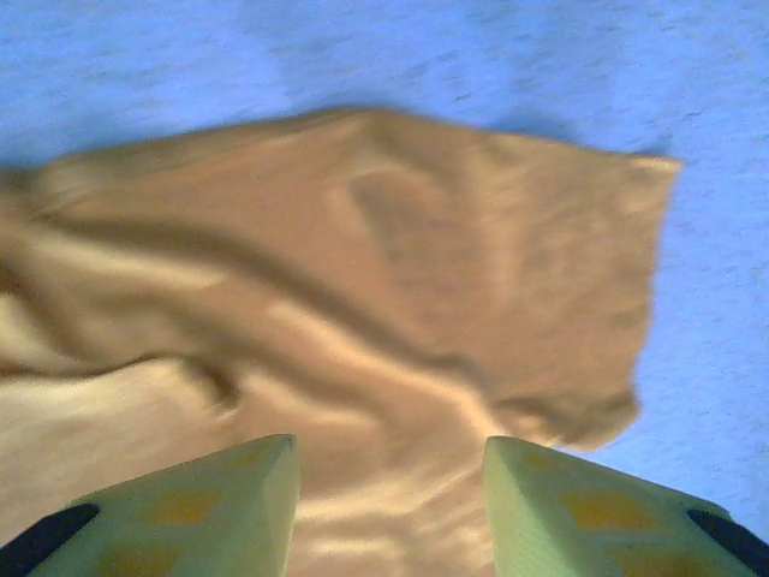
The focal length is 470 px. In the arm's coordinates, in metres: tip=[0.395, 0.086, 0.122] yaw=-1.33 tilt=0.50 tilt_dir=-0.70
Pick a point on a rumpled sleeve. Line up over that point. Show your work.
Rumpled sleeve: at (362, 278)
Where the gripper would land: (284, 325)
Error right in the picture ≈ 0.035 m
Error up in the picture ≈ 0.018 m
Picture right, in the arm's axes = (cos(yaw), sin(yaw)) = (cos(-1.33), sin(-1.33)) = (0.238, -0.971)
Picture up, in the arm's axes = (-sin(yaw), cos(yaw)) = (0.971, 0.238)
Move = error right × picture right + error up × picture up = 0.035 × (0.238, -0.971) + 0.018 × (0.971, 0.238) = (0.026, -0.030) m
New position = tip + move = (0.395, 0.086) + (0.026, -0.030) = (0.421, 0.056) m
Length of the move = √(0.026² + (-0.030)²) = 0.040 m
Already lined up (within 0.02 m)? 0.040 ≥ 0.02, so no
